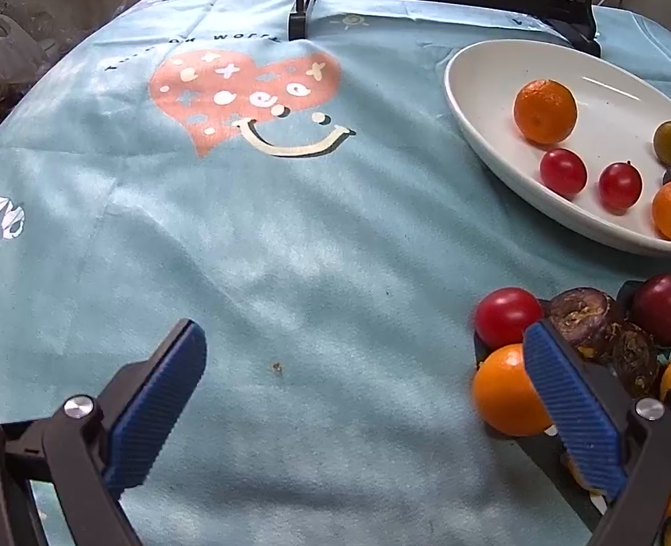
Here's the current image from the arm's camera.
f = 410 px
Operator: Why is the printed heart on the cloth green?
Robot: The printed heart isn't green; it is orange-pink.
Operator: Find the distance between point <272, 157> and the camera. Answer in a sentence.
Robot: The depth of point <272, 157> is 0.245 m.
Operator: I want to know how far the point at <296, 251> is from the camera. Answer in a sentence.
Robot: The camera depth at the point at <296, 251> is 0.206 m.
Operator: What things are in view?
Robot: A white dish with fruit, more fruit on a blue-green cloth with a printed heart, and a gripper with blue pads.
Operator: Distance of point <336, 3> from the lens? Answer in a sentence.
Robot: The range from the camera to point <336, 3> is 0.422 m.
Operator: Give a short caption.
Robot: Gripper fingers over a fruit-strewn tablecloth
